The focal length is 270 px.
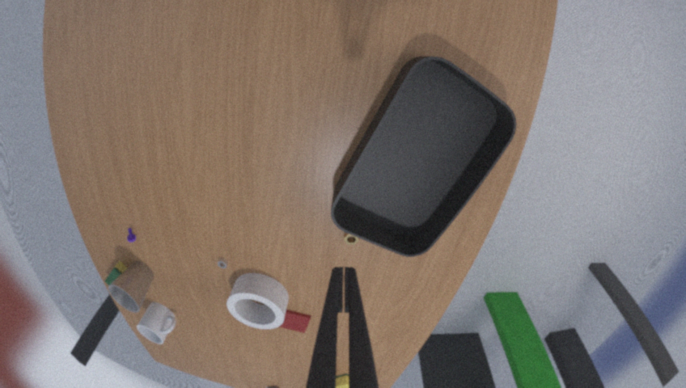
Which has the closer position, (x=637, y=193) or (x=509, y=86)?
(x=509, y=86)

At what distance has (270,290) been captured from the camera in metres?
0.430

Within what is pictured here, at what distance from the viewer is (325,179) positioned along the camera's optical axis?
1.177ft

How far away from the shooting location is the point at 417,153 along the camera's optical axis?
1.095 feet

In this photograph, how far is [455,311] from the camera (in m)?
1.760

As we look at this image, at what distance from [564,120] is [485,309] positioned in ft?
4.722

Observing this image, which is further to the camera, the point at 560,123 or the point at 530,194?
the point at 530,194

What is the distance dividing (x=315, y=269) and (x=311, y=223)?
0.305 feet

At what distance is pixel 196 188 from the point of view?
0.373 meters

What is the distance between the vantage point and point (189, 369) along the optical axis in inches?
28.63

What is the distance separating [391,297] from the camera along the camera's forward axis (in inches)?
18.38

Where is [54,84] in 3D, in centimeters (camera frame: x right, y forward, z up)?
(-54.2, 27.7, 20.6)

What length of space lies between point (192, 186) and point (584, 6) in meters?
1.772

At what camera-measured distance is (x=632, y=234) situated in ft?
4.658

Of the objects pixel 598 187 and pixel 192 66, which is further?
pixel 598 187

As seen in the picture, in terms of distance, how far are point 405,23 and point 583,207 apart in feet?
6.110

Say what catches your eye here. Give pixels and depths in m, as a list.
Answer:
- cup (133,286): 0.404 m
- bolt (131,236): 0.415 m
- tray (421,157): 0.336 m
- mug (156,322): 0.489 m
- tile (295,321): 0.501 m
- nut (350,240): 0.401 m

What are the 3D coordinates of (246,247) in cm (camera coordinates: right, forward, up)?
(-15.8, 42.2, -8.8)
